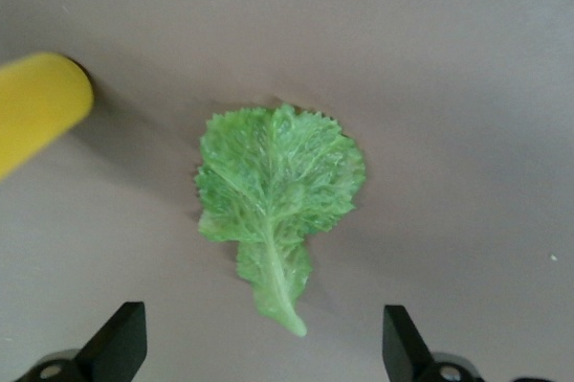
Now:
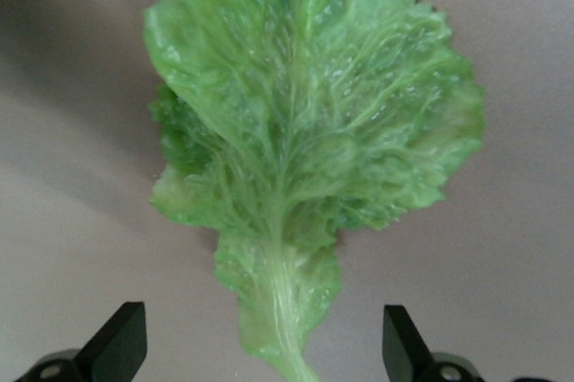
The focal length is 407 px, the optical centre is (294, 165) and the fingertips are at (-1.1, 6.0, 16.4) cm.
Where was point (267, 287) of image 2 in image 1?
[269, 270]
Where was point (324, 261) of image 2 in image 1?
[299, 253]
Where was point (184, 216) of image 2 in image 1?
[219, 236]
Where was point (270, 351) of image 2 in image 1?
[274, 309]
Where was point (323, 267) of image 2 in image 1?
[299, 257]
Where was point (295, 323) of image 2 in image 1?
[287, 291]
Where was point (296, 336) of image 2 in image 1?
[289, 299]
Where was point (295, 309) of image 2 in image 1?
[286, 282]
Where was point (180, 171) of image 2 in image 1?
[212, 212]
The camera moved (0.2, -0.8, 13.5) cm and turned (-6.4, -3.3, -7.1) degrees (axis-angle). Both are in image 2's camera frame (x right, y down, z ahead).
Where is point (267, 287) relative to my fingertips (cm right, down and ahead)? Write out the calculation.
In image 1: (269, 270)
Lens distortion: small
Corrected for the turn = (269, 270) rotated by (6.4, 3.3, 7.1) degrees = (283, 220)
Shift in y = 220 − 287 = -67 px
Pixels from centre = 220 − 165 = 55 px
Depth = (focal length × move down − pixels from centre × move ahead) ÷ shift = (407 × (-0.8) − 55 × 13.5) ÷ (-67) = (-325.6 − 742.5) ÷ (-67) = -1068.1 ÷ (-67) = 15.9 cm
Right of the camera = (x − centre x) × depth ÷ focal length = (267 − 294) × 15.9 ÷ 407 = -1.1 cm
Down from the camera = (y − centre y) × depth ÷ focal length = (287 − 165) × 15.9 ÷ 407 = 4.8 cm
From the fingertips = (right, down, depth) − fingertips = (-1.1, 4.8, 15.9) − (-1.1, 6.0, 16.4) = (0.0, -1.2, -0.5) cm
If I closed now, would that point be between the fingertips? maybe
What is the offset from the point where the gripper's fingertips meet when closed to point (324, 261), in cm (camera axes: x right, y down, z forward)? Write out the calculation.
In image 1: (299, 253)
Lens distortion: small
Corrected for the turn = (299, 253) rotated by (6.4, 3.3, 7.1) degrees = (314, 208)
Shift in y = 208 − 261 = -53 px
Pixels from centre = 208 − 165 = 43 px
Depth = (focal length × move down − pixels from centre × move ahead) ÷ shift = (407 × (-0.8) − 43 × 13.5) ÷ (-53) = (-325.6 − 580.5) ÷ (-53) = -906.1 ÷ (-53) = 17.1 cm
Right of the camera = (x − centre x) × depth ÷ focal length = (324 − 294) × 17.1 ÷ 407 = 1.3 cm
Down from the camera = (y − centre y) × depth ÷ focal length = (261 − 165) × 17.1 ÷ 407 = 4.0 cm
From the fingertips = (right, down, depth) − fingertips = (1.3, 4.0, 17.1) − (-1.1, 6.0, 16.4) = (2.4, -2.0, 0.7) cm
If I closed now, would that point be between the fingertips? no
